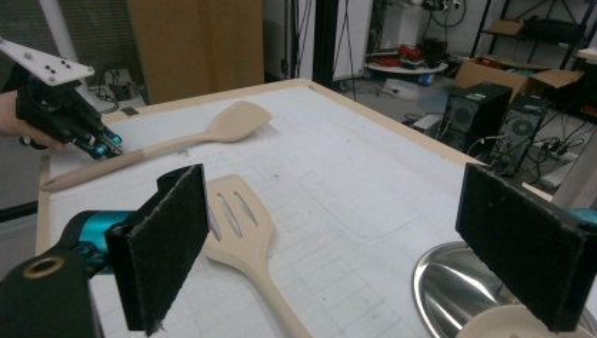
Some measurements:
The z-distance from the camera to the spot at (583, 290) is 6.0 cm.
The distance between the camera and the spot at (442, 53) comes out to 294.3 cm.
Between the spot at (579, 33) and the spot at (217, 134), the lens is nearest to the spot at (217, 134).
Of the two, the spot at (103, 89) and the spot at (446, 181), the farther is the spot at (103, 89).
The spot at (440, 166) appears at a camera distance of 45.9 cm.
